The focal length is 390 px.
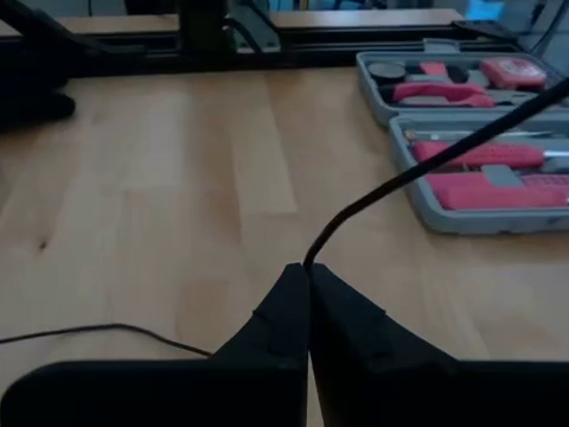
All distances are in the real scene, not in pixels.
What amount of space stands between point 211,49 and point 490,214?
0.326 meters

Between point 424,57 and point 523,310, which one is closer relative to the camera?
point 523,310

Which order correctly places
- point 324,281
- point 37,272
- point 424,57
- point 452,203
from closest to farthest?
point 324,281 < point 37,272 < point 452,203 < point 424,57

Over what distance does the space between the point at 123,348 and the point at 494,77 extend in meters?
0.422

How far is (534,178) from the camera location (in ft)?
0.979

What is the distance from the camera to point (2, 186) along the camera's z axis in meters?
0.290

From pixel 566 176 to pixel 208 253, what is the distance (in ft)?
0.914

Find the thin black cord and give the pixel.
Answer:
(446, 148)

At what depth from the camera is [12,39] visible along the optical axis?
0.380 metres

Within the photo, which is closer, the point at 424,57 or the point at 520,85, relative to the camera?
the point at 520,85

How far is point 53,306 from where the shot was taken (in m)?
0.222

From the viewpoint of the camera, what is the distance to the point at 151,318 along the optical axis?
0.726 ft

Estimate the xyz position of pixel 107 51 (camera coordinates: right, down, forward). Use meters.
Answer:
(-0.191, -0.174, 0.405)

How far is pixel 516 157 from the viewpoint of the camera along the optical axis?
0.312 meters

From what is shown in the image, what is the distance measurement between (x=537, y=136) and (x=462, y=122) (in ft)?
0.219

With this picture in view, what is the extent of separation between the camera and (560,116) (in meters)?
0.353

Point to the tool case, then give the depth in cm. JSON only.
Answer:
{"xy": [504, 178], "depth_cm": 29.5}

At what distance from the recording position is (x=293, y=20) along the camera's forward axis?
0.517 metres

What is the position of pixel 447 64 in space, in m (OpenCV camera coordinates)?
(0.181, -0.166, 0.434)
